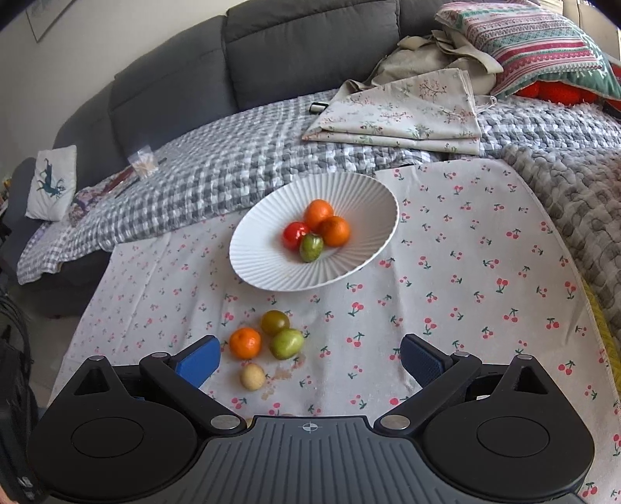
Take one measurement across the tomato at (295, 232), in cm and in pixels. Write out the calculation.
Physical size ≈ 3.7 cm
Opposite edges: (286, 247), (302, 222)
Apparent size = sqrt((302 - 286)^2 + (247 - 222)^2) = 30 px
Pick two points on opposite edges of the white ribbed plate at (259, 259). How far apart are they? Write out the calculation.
Physical size ≈ 21.3 cm
Opposite edges: (232, 264), (395, 199)
Apparent size = sqrt((395 - 232)^2 + (264 - 199)^2) = 175 px
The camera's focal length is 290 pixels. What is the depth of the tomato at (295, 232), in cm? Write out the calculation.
Distance = focal length * physical size / apparent size = 290 * 3.7 / 30 = 35.8 cm
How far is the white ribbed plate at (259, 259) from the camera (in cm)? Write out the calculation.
Distance = focal length * physical size / apparent size = 290 * 21.3 / 175 = 35.3 cm
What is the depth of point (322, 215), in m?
0.361
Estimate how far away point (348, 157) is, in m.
0.439
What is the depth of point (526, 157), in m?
0.298
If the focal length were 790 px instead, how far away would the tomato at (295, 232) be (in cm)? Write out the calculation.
Distance = focal length * physical size / apparent size = 790 * 3.7 / 30 = 97.4 cm
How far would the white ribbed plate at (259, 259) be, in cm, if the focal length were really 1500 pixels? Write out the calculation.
Distance = focal length * physical size / apparent size = 1500 * 21.3 / 175 = 182.6 cm
